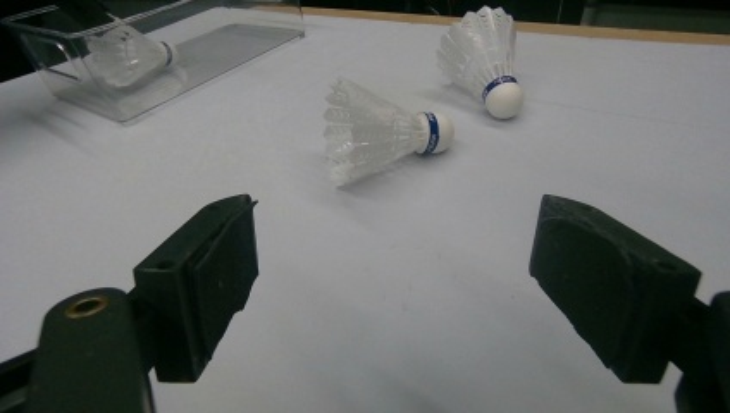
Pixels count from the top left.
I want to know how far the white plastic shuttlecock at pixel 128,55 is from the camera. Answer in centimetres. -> 30.9 cm
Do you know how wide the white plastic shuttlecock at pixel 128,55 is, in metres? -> 0.059 m
